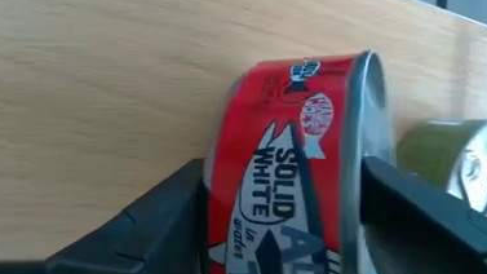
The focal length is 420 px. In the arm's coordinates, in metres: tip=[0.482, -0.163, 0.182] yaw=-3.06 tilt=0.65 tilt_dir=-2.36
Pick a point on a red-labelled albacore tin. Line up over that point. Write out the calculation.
Red-labelled albacore tin: pixel (296, 193)
Where the gripper would land: (219, 159)
Error right in the image ≈ -0.016 m (measured parallel to the ground, though from here the point appears right of the landing spot)
Error up in the image ≈ -0.001 m
Image right, in the arm's axes = (cos(yaw), sin(yaw)) = (cos(-3.06), sin(-3.06)) = (-0.997, -0.082)
Image up, in the arm's axes = (-sin(yaw), cos(yaw)) = (0.082, -0.997)
Move = error right · image right + error up · image up = -0.016 · (-0.997, -0.082) + (-0.001) · (0.082, -0.997) = (0.016, 0.002) m
Goal = tip + move = (0.482, -0.163) + (0.016, 0.002) = (0.498, -0.161) m
Distance to move = √(0.016² + 0.002²) = 0.016 m
Lined up before the move (within 0.02 m)? 0.016 < 0.02, so yes
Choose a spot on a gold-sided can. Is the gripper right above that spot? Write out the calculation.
Gold-sided can: pixel (474, 173)
Where the gripper would land: (219, 159)
Error right in the image ≈ 0.101 m
Error up in the image ≈ -0.008 m
Image right, in the arm's axes = (cos(yaw), sin(yaw)) = (cos(-3.06), sin(-3.06)) = (-0.997, -0.082)
Image up, in the arm's axes = (-sin(yaw), cos(yaw)) = (0.082, -0.997)
Move = error right · image right + error up · image up = 0.101 · (-0.997, -0.082) + (-0.008) · (0.082, -0.997) = (-0.101, 0.000) m
Goal = tip + move = (0.482, -0.163) + (-0.101, 0.000) = (0.381, -0.163) m
Distance to move = √((-0.101)² + 0.000²) = 0.101 m
Lined up (within 0.02 m)? 0.101 ≥ 0.02, so no
